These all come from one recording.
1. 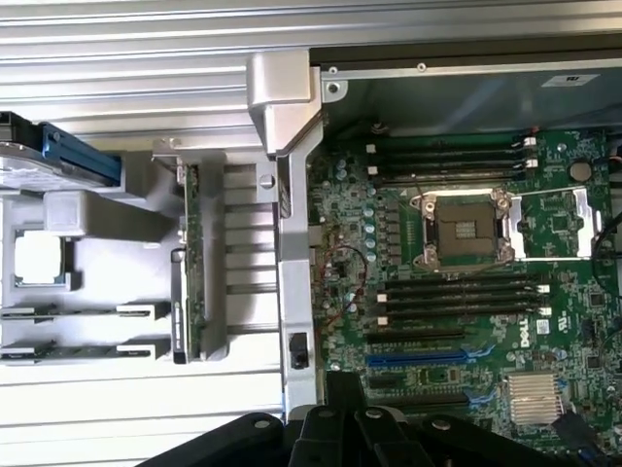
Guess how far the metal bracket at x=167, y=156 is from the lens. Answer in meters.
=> ~0.259 metres
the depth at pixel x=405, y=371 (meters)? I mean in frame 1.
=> ~0.358 metres
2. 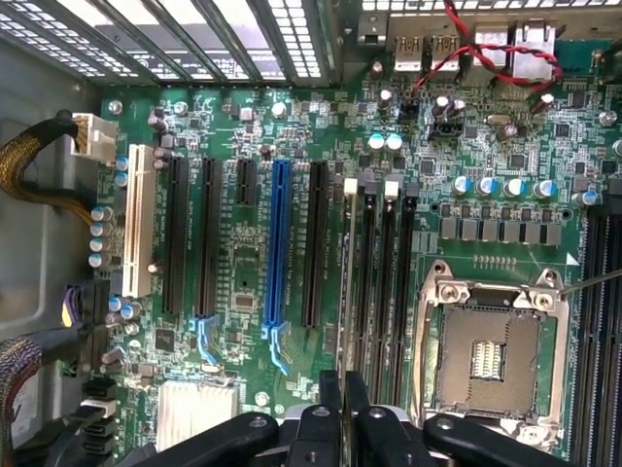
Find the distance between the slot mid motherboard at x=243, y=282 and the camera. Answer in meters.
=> ~0.220 metres
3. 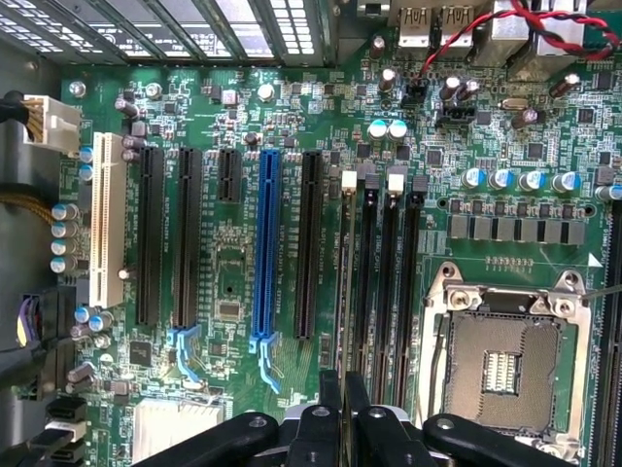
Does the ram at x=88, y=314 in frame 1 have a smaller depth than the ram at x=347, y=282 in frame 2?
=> no
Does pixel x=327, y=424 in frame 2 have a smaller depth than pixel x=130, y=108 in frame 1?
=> yes
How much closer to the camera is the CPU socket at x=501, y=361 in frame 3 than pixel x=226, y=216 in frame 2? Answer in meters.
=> 0.039 metres
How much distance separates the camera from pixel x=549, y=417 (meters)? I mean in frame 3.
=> ~0.181 metres
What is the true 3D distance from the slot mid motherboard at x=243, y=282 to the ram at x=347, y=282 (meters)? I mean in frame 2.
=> ~0.060 metres
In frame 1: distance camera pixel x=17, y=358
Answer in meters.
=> ~0.343 metres
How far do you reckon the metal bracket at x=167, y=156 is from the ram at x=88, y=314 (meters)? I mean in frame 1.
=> ~0.200 metres
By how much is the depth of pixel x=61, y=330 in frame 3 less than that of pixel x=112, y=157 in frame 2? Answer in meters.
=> 0.032 metres
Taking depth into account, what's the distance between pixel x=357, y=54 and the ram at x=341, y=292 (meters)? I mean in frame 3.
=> ~0.116 metres
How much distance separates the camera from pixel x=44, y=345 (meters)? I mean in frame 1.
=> ~0.359 metres
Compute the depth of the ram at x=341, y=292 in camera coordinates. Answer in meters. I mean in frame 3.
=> ~0.189 metres
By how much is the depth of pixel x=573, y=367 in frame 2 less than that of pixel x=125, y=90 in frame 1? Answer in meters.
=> 0.194 metres
